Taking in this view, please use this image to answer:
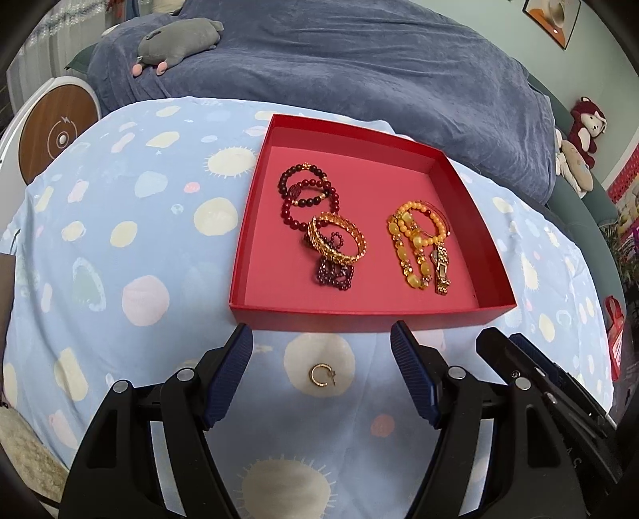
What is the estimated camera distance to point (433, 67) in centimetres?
79.5

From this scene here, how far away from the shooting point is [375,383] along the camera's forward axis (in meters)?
0.166

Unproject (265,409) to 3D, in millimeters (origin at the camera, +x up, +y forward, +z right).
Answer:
(-102, 142, -37)

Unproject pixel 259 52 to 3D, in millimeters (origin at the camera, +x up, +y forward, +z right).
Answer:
(891, 752, -258)

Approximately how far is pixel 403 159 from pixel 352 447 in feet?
1.117

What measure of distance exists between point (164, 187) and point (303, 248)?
176 millimetres

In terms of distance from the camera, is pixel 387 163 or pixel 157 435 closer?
pixel 157 435

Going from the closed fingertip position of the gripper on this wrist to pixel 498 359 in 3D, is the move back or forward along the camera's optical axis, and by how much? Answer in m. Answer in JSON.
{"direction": "back", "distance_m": 0.031}

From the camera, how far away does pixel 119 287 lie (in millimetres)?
160

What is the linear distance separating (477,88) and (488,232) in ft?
3.884

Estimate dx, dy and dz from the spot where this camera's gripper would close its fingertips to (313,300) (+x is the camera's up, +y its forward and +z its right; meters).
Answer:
(0.002, 0.061, -0.005)

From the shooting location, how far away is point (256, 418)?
0.137 m

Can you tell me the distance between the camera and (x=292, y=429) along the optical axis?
13.8 cm

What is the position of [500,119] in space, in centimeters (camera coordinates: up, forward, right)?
(69.6, 82.3, 89.9)

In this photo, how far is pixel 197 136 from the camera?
0.289 m

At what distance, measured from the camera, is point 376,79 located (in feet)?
2.402

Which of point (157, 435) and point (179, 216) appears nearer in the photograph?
point (157, 435)

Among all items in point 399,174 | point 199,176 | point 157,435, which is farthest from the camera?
point 399,174

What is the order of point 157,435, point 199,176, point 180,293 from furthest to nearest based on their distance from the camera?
point 199,176 > point 180,293 > point 157,435

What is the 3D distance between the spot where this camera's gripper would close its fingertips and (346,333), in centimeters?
6.2

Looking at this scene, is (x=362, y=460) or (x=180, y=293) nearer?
(x=362, y=460)

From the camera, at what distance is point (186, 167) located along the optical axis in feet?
0.824

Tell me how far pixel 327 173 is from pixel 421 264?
15.1cm

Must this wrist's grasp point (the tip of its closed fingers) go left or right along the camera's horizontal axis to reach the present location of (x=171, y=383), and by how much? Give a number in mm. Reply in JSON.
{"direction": "left", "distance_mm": 51}

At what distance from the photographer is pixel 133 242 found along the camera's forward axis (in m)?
0.186

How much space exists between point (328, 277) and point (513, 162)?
3.561 ft

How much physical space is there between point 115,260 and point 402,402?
27.9cm
